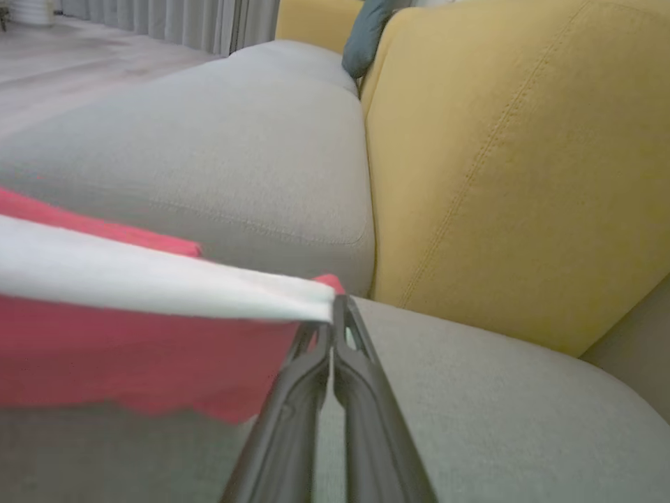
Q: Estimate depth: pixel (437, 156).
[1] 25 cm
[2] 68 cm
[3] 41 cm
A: 3
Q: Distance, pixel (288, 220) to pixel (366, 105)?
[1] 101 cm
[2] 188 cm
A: 1
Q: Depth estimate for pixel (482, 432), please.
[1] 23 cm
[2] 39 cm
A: 1
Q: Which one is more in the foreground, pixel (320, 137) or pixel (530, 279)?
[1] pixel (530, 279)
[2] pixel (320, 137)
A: 1
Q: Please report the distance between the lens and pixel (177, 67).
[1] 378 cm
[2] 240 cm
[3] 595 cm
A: 2
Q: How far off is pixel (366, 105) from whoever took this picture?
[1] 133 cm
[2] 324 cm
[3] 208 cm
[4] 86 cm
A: 1
